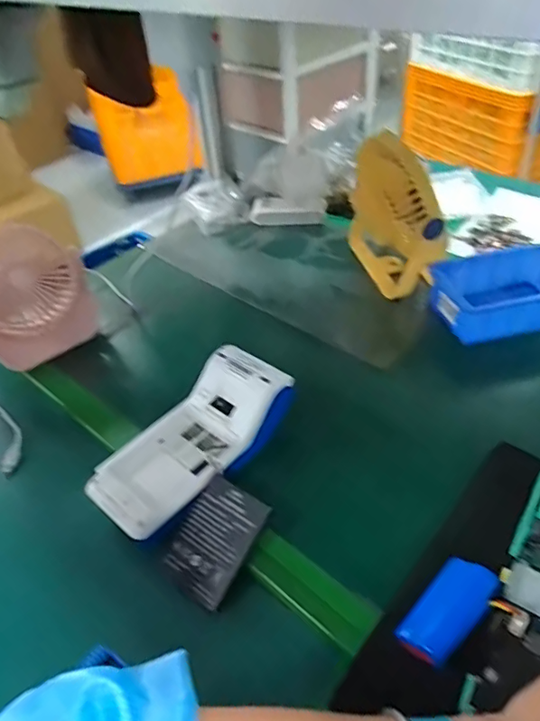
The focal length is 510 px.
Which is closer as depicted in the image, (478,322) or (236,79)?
(478,322)

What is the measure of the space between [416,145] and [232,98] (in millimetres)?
1568

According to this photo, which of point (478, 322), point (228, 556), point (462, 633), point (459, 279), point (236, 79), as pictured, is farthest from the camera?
point (236, 79)

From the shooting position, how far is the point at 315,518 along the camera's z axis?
22.38 inches

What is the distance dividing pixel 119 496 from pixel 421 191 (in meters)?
0.42

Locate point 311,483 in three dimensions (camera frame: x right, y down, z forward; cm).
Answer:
(4.6, 13.7, 57.3)

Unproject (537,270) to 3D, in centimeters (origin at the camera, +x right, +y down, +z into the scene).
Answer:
(31.1, -10.4, 59.6)

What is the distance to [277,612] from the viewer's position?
0.38 meters

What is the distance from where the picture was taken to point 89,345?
0.59 meters

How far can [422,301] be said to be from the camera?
0.62 meters

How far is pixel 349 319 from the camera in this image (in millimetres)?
621

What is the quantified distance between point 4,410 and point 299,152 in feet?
1.87

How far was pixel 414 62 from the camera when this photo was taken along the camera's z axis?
81.53 inches

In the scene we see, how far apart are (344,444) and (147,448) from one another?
229 mm

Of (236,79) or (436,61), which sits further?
(436,61)

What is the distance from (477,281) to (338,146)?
0.37m

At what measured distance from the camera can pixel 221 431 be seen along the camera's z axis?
0.46 meters

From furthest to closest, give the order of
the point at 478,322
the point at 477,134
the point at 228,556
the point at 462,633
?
the point at 477,134 > the point at 478,322 > the point at 228,556 > the point at 462,633

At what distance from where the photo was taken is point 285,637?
37.3 centimetres

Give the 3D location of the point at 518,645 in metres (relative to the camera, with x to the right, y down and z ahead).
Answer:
(0.152, 0.174, 0.314)

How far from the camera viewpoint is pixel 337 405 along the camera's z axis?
0.59m

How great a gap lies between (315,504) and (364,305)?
0.24 m

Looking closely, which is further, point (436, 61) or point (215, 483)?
point (436, 61)
